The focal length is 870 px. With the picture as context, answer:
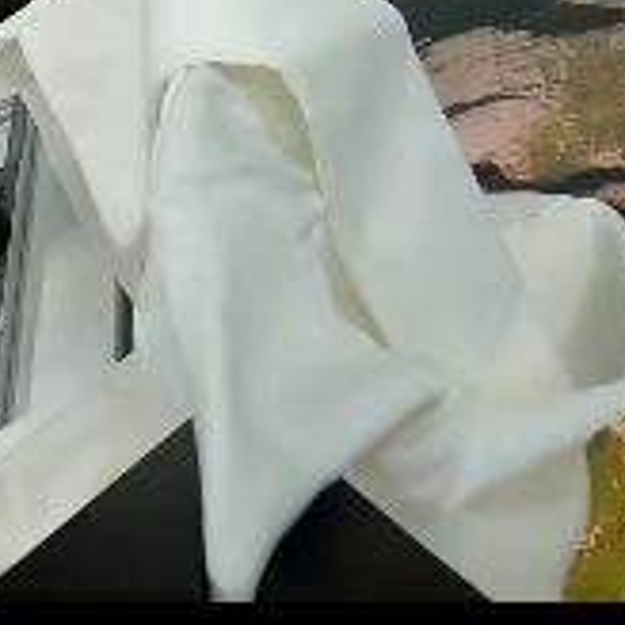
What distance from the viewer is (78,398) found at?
0.511m

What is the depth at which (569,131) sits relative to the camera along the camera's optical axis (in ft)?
1.754

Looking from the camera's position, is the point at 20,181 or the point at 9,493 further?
the point at 20,181

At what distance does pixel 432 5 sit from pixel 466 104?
13.1 centimetres

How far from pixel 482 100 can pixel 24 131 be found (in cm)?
43.0

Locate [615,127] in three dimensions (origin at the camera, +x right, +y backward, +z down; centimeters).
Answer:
(17.2, -52.3, -10.6)

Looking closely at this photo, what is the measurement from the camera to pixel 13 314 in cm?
61.9

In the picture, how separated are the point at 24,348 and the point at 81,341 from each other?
0.155ft

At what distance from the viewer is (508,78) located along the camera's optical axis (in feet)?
1.924

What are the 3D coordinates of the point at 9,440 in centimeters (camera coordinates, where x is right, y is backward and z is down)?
(-17.6, -49.3, 7.4)

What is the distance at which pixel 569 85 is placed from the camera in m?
0.560

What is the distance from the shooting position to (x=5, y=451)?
0.486 m

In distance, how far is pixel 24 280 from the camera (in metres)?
0.648

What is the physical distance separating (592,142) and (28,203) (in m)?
0.444

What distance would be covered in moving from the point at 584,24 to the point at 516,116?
8.9cm

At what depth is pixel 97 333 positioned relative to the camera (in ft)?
1.910

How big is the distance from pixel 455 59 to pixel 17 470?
1.311 feet

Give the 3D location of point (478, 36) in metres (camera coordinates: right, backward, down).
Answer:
(0.114, -0.627, -0.192)

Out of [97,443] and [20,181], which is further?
[20,181]

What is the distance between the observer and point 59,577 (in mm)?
139
